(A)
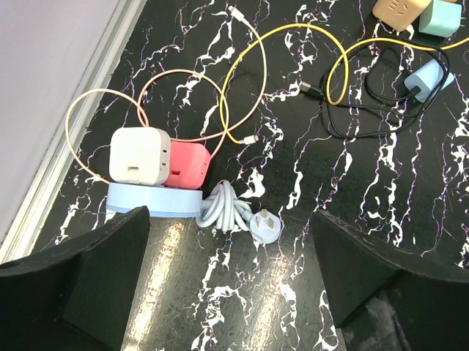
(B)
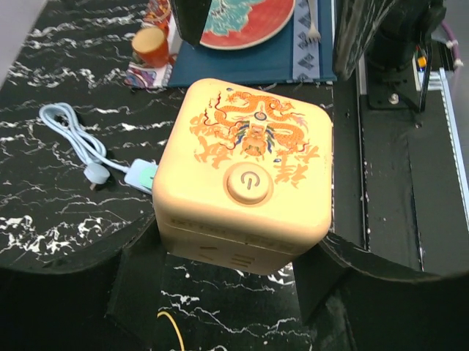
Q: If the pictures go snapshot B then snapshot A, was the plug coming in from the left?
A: Yes
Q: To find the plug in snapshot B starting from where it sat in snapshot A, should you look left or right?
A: Left
